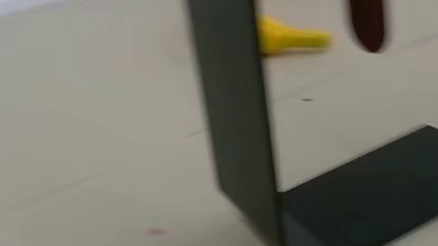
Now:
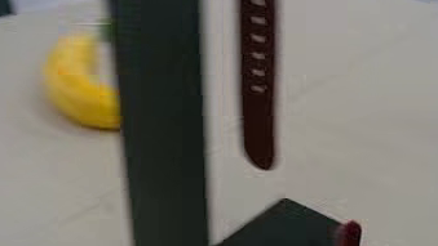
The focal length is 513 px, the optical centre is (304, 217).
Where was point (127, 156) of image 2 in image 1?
moved
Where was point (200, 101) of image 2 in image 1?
moved
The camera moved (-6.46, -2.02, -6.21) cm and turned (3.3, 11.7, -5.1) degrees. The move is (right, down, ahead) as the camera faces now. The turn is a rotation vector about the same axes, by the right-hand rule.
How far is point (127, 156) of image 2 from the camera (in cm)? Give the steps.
Match in image 1: it moved, so can't triangulate
Depth by eye ≈ 21.1 cm
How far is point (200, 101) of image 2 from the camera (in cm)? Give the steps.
Match in image 1: it moved, so can't triangulate
Depth by eye ≈ 17.6 cm
